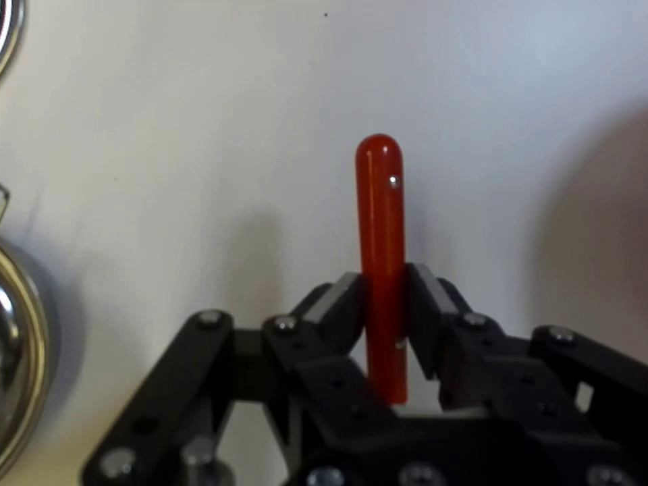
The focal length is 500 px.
(1) Who's farther from the camera here, point <320, 50> or point <493, 336>?
Solution: Point <320, 50>.
(2) Need depth of point <610, 125> from the camera.
Solution: Approximately 23.6 cm.
(3) Distance from camera: which is greater, point <468, 446> or point <123, 351>?
Solution: Point <123, 351>.
(4) Could you figure out which of point <389, 296> and point <133, 341> is farther away?
Solution: Point <133, 341>.
